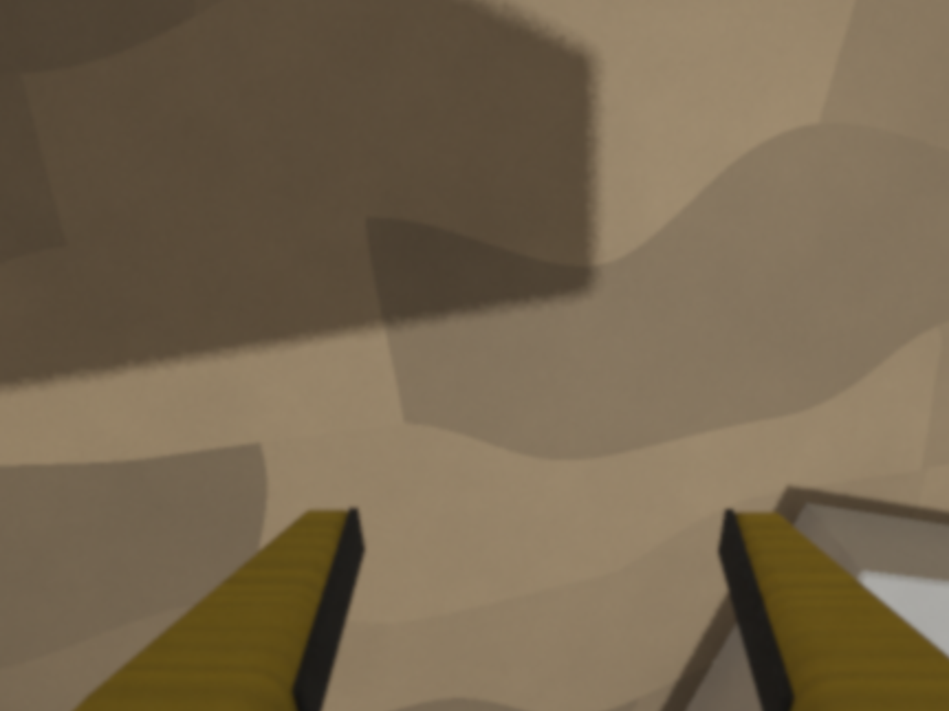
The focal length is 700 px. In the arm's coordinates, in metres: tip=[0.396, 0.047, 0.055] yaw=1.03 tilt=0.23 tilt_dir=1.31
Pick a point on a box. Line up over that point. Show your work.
Box: pixel (943, 593)
Spot straight below the gripper: (485, 352)
Gap right in the picture ≈ 0.101 m
Gap up in the picture ≈ -0.063 m
Picture right, in the arm's axes = (cos(yaw), sin(yaw)) = (cos(1.03), sin(1.03)) = (0.515, 0.857)
Picture up, in the arm's axes = (-sin(yaw), cos(yaw)) = (-0.857, 0.515)
Move = gap right × picture right + gap up × picture up = 0.101 × (0.515, 0.857) + (-0.063) × (-0.857, 0.515) = (0.106, 0.054) m
Target = tip + move = (0.396, 0.047) + (0.106, 0.054) = (0.502, 0.101) m
Length of the move = √(0.106² + 0.054²) = 0.119 m
Already lined up (within 0.02 m)? 0.119 ≥ 0.02, so no
